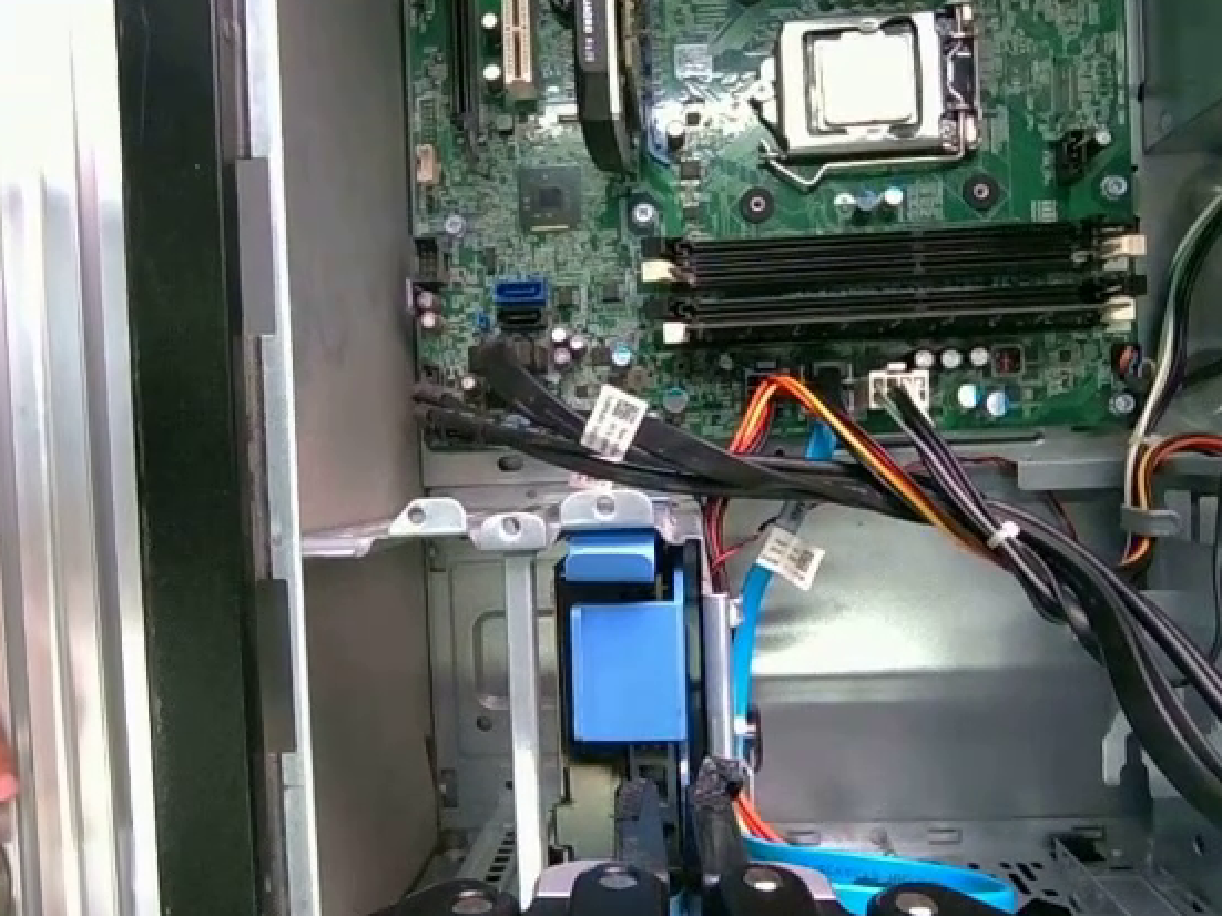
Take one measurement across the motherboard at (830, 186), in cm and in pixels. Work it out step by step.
Physical span ≈ 24.5 cm
Edge pixels: (413, 186), (1134, 186)
Span in the image = 1134 − 413 = 721 px
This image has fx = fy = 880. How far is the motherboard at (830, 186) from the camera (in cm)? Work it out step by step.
Distance = focal length × physical span / span in the image = 880 × 24.5 / 721 = 29.9 cm
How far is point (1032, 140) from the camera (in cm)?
29.4
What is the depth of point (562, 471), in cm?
31.8
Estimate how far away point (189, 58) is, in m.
0.15
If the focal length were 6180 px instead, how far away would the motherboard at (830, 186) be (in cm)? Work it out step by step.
Distance = focal length × physical span / span in the image = 6180 × 24.5 / 721 = 210.0 cm
